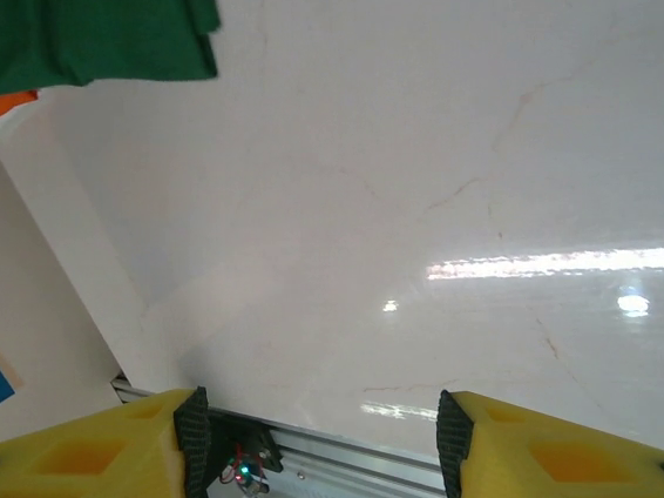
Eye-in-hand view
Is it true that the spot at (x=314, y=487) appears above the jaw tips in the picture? No.
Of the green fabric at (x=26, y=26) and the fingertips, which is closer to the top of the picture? The green fabric at (x=26, y=26).
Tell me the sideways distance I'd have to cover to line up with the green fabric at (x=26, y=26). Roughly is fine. 0.21 meters left.
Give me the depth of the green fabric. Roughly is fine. Approximately 0.33 meters.
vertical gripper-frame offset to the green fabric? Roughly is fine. 0.07 meters up.
